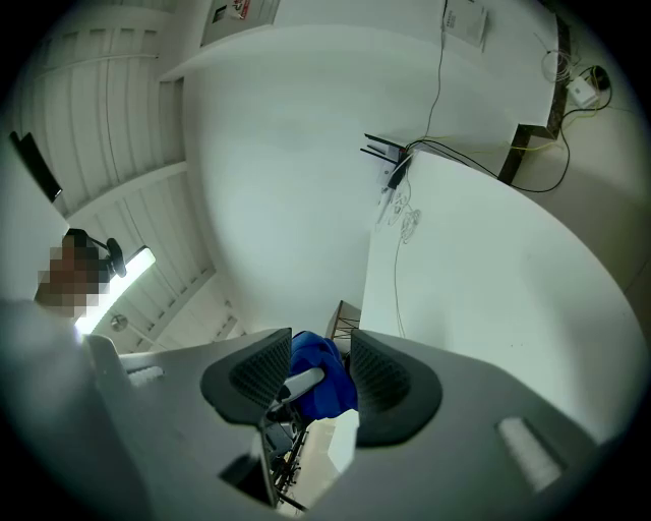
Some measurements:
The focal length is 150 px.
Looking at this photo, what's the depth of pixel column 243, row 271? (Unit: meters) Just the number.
1.82
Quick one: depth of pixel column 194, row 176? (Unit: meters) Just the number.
1.16
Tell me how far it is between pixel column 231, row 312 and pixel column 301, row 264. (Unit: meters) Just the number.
2.63
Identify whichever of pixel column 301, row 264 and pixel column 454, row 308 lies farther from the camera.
pixel column 301, row 264
